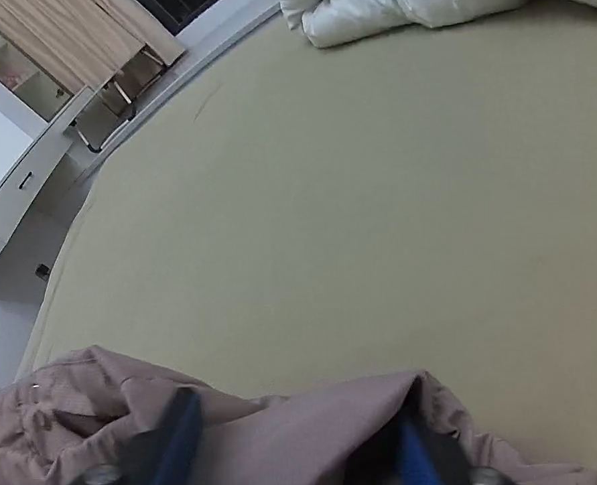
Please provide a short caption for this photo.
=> Crumpled garment on a bed
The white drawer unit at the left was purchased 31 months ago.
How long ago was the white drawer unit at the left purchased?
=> It was purchased 31 months ago.
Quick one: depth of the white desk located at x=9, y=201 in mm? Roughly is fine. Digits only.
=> 1433
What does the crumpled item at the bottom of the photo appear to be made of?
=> It appears to be made of fabric.
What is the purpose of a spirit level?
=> A spirit level is used to check whether a surface is perfectly horizontal or vertical.
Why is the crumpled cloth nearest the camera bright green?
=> It is not green; it is a dusty mauve-brown.
